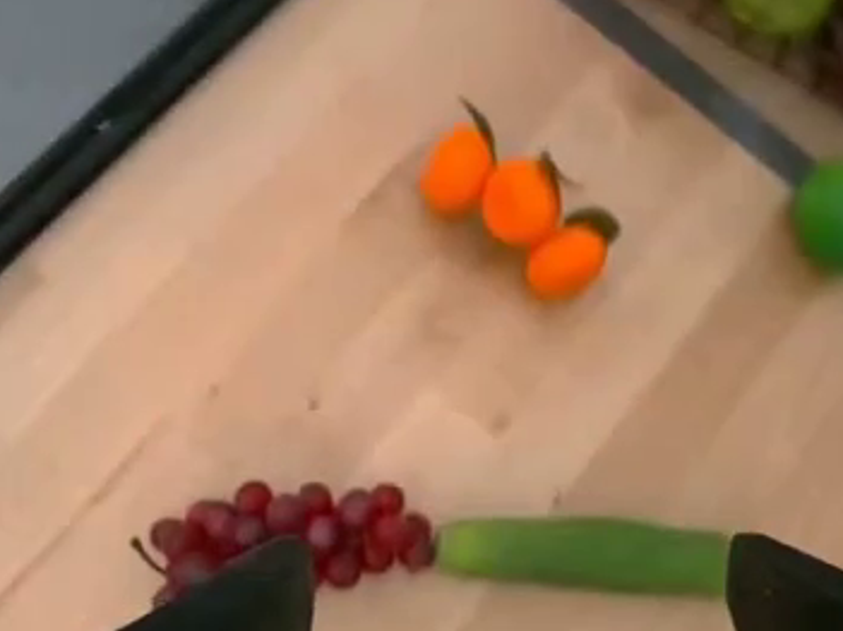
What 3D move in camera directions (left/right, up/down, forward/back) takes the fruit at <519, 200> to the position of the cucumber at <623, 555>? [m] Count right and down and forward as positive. 0.050, 0.177, -0.006
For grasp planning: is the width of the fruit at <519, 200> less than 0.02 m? Nope
